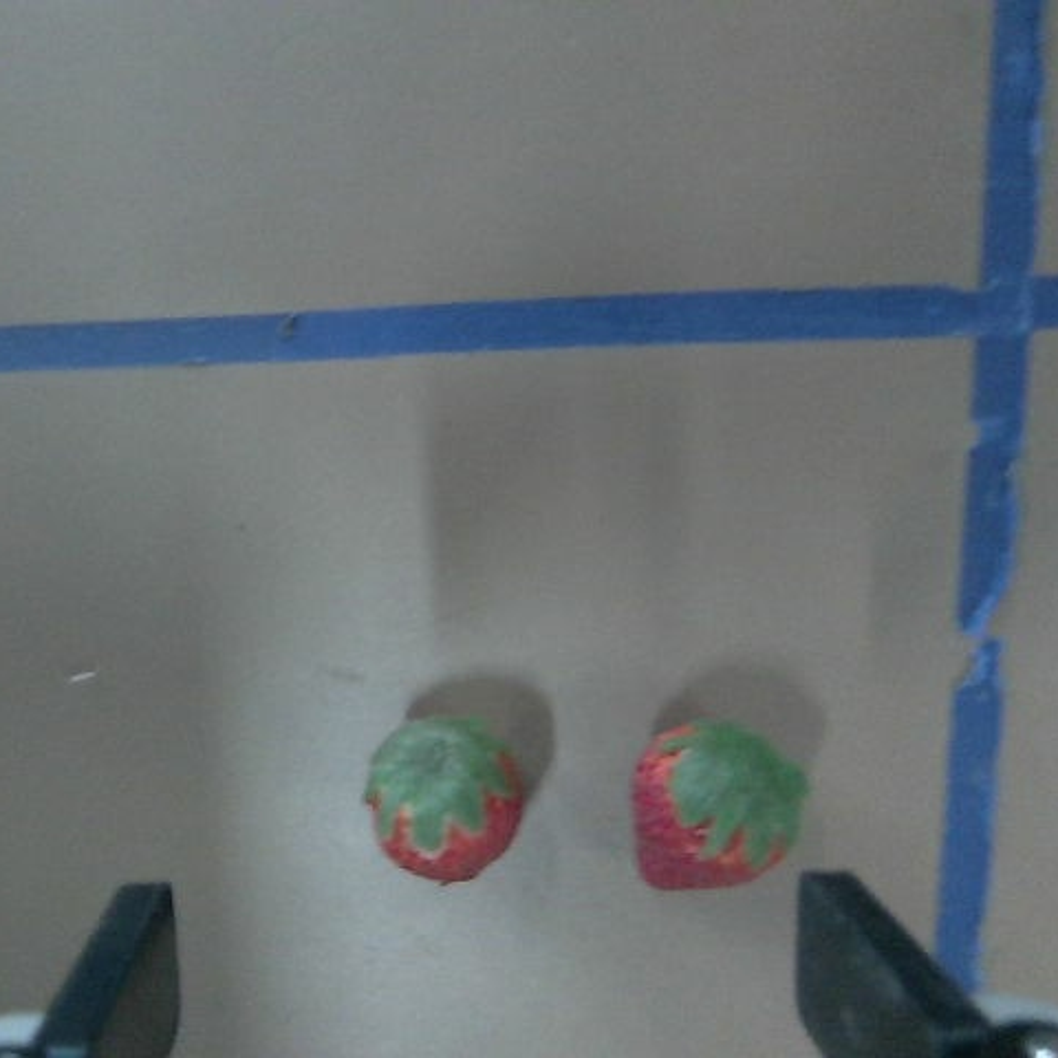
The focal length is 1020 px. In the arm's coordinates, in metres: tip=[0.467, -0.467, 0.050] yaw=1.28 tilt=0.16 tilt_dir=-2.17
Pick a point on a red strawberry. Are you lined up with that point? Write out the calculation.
Red strawberry: at (719, 799)
Where the gripper would land: (496, 829)
Error right in the image: about 0.041 m
Error up in the image: about 0.007 m
Image right, in the arm's axes = (cos(yaw), sin(yaw)) = (cos(1.28), sin(1.28)) = (0.287, 0.958)
Image up, in the arm's axes = (-sin(yaw), cos(yaw)) = (-0.958, 0.287)
Move = error right * image right + error up * image up = 0.041 * (0.287, 0.958) + 0.007 * (-0.958, 0.287) = (0.005, 0.041) m
Target = tip + move = (0.467, -0.467) + (0.005, 0.041) = (0.472, -0.426) m
Length of the move = sqrt(0.005^2 + 0.041^2) = 0.041 m
Lined up (within 0.02 m)? 0.041 >= 0.02, so no
